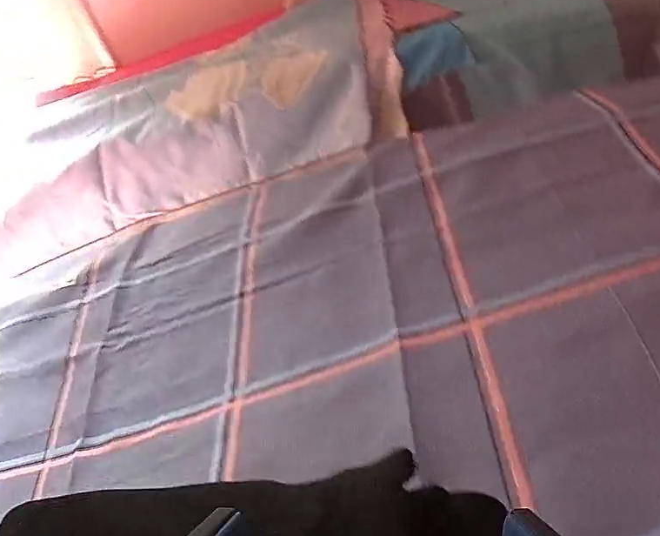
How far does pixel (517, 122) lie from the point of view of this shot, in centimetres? 55 cm.
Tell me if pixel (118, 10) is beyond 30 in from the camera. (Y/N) Y.
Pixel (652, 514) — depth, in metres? 0.24 m.
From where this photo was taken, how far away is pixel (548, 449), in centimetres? 29 cm.
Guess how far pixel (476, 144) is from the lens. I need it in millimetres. 542 mm.
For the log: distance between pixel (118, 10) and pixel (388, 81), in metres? 0.98 m.
